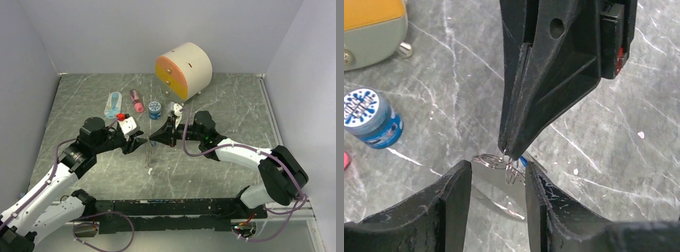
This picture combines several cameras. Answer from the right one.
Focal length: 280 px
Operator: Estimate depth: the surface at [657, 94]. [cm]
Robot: 41.5 cm.
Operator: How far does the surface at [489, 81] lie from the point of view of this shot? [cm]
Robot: 45.1 cm.
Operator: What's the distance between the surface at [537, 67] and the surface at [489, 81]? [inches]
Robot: 12.1 in.
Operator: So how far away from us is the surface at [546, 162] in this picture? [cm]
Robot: 38.4 cm.
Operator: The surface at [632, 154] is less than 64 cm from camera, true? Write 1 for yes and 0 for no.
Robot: 1
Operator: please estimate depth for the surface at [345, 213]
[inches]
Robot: 14.8 in.
